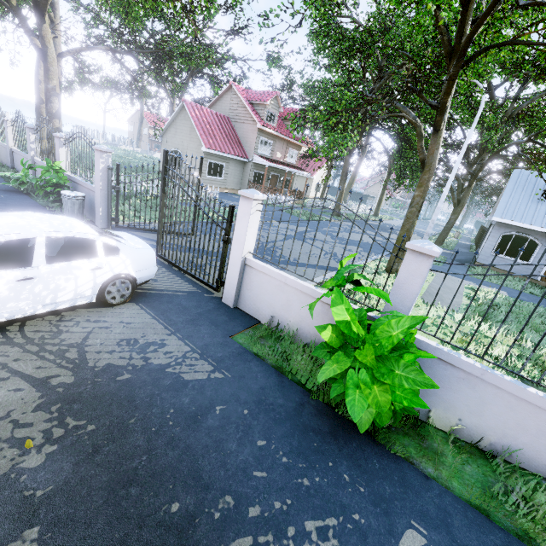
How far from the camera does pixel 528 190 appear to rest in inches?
675

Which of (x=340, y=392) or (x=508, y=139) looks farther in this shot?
(x=508, y=139)

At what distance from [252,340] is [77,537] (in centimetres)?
341

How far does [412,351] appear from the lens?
369 cm

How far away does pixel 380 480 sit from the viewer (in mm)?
3205

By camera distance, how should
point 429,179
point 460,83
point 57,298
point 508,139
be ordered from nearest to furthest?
point 57,298, point 429,179, point 460,83, point 508,139

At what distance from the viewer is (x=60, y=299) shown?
4.46m

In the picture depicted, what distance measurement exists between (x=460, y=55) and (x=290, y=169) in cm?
2097

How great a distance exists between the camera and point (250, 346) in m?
4.99

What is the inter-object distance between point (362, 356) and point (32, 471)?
10.8 feet

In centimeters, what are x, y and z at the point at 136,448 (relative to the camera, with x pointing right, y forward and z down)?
(-147, 294, 189)

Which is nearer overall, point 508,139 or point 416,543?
point 416,543

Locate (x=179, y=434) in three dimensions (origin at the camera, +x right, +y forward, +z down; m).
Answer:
(-1.09, 3.19, 1.89)

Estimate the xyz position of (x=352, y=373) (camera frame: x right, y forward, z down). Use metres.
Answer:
(0.82, 2.81, 1.03)

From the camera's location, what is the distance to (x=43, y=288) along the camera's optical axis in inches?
165

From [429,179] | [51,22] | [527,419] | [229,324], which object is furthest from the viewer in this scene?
[51,22]

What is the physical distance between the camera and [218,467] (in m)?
2.95

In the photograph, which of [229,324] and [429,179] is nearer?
[229,324]

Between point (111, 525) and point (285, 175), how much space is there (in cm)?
2839

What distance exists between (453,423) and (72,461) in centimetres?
482

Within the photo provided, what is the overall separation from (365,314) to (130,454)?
9.48 feet

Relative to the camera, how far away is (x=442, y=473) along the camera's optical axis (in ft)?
11.5

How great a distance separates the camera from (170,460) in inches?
114
